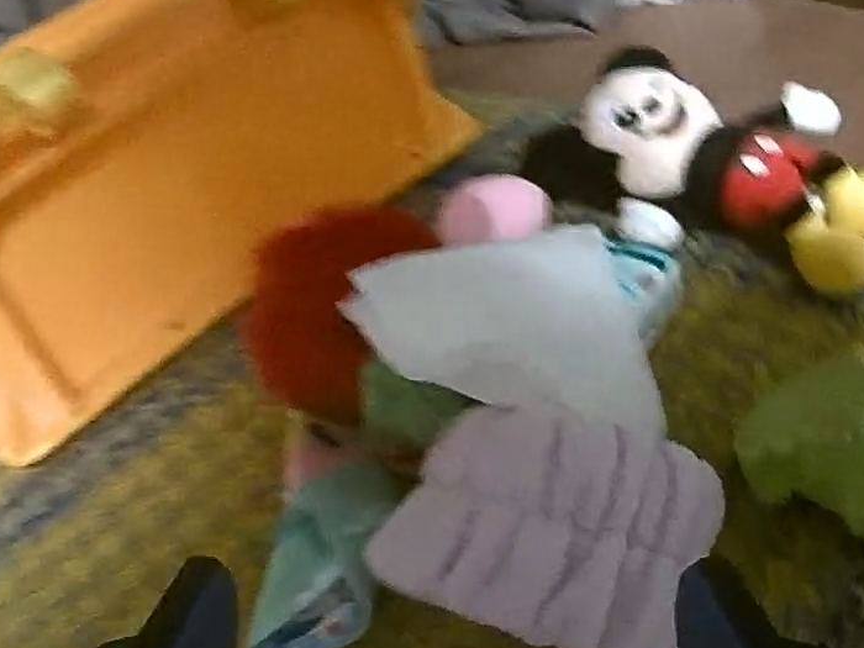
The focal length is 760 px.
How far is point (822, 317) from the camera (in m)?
0.249
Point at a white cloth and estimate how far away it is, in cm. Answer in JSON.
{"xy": [514, 322], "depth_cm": 20.1}
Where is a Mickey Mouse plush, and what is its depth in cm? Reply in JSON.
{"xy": [711, 149], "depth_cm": 28.1}
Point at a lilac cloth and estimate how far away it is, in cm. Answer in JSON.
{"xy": [563, 532], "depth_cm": 16.6}
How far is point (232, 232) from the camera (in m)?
0.330
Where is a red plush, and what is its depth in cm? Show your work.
Pixel: (316, 298)
Endpoints: (278, 399), (364, 208)
Apparent size = sqrt((364 - 278)^2 + (399 - 208)^2) = 209 px
Real size ≈ 6.6 cm
Distance = focal length * real size / apparent size = 760 * 6.6 / 209 = 24.0 cm
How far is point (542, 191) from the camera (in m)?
0.318
